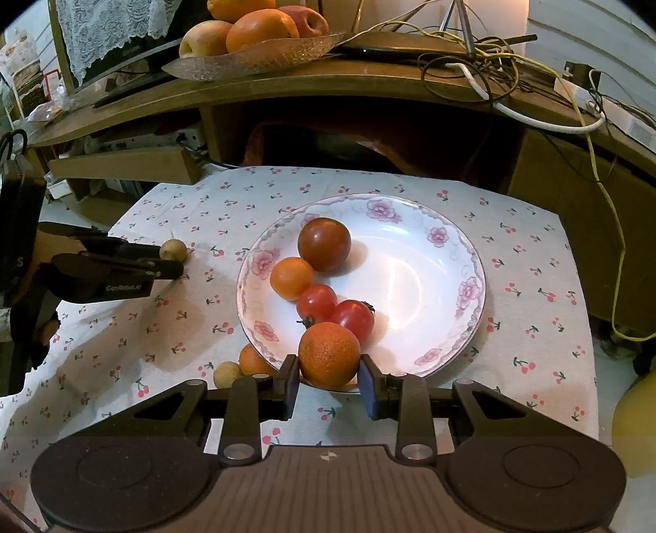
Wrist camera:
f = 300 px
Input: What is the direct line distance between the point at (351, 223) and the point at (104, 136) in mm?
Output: 588
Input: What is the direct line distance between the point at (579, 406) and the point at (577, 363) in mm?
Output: 36
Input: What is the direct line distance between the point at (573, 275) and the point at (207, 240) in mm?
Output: 378
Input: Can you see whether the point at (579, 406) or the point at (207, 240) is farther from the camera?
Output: point at (207, 240)
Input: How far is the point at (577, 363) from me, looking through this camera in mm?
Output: 176
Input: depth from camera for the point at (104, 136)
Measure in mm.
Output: 450
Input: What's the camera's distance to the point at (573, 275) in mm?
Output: 227
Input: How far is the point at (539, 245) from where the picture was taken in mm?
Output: 254
